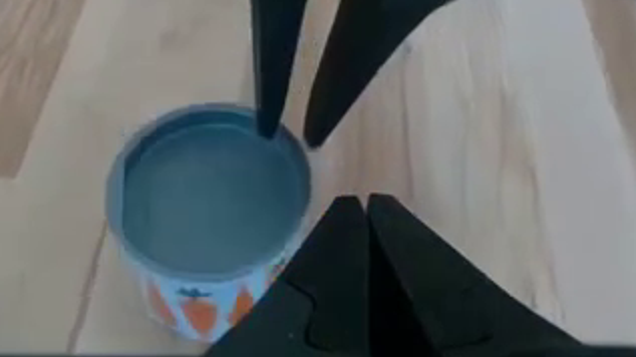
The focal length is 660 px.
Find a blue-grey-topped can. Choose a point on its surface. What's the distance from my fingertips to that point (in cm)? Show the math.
Where the fingertips would meet: pixel (351, 228), depth ≈ 10.9 cm
Blue-grey-topped can: pixel (207, 183), depth ≈ 20.8 cm
Forward = object depth − fingertip depth = 20.8 − 10.9 = 9.9 cm
Right of the fingertips ≈ -3.6 cm
Down from the fingertips ≈ 0.3 cm
Straight-line distance = √(forward² + right² + down²) = √(9.9² + (-3.6)² + 0.3²) = 10.5 cm
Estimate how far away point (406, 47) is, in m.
0.321
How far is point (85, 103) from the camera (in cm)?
29.3
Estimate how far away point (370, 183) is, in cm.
27.1
